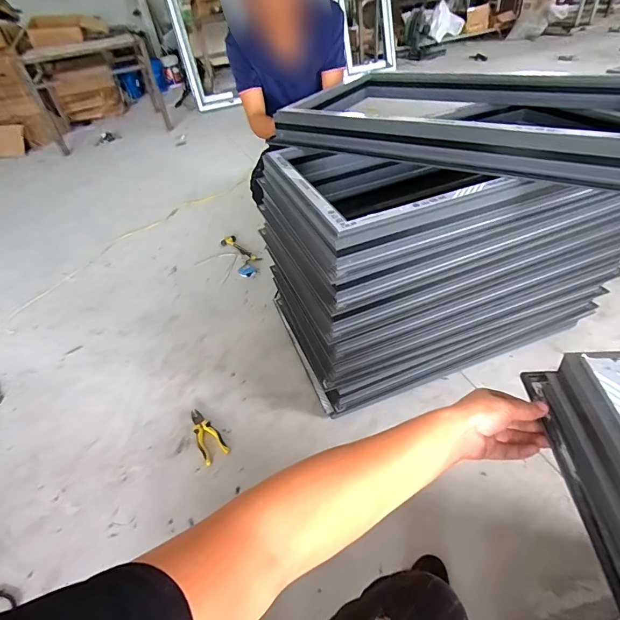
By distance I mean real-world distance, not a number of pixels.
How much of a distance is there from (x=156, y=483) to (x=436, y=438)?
909 mm

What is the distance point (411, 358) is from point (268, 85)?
1.096 metres

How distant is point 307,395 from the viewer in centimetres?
122.1

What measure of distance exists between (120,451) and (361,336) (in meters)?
0.776

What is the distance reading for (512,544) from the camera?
0.862 m

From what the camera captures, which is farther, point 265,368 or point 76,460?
point 265,368

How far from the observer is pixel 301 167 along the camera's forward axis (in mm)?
1064

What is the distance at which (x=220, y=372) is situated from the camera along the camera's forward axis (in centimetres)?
130.6

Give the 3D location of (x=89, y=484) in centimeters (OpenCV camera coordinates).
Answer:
(-60.1, 47.4, 103.9)

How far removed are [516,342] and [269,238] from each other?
830mm

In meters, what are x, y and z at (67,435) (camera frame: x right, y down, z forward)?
(-0.711, 0.368, 1.120)

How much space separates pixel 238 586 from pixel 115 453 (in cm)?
100.5

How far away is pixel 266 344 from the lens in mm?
1394

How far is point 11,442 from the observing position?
44.20 inches

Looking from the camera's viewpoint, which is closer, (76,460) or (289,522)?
(289,522)

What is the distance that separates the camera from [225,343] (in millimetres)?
1399

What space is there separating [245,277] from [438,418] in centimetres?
137.2

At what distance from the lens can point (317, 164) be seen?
1.087 m

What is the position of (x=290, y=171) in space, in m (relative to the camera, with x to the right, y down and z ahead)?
(-0.045, -0.327, 0.900)

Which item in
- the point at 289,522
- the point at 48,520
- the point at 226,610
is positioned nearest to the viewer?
the point at 226,610

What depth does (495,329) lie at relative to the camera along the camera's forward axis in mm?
1100

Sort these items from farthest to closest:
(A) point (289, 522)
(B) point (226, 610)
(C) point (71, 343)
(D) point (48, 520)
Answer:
(C) point (71, 343) → (D) point (48, 520) → (A) point (289, 522) → (B) point (226, 610)

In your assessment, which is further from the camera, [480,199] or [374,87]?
[374,87]
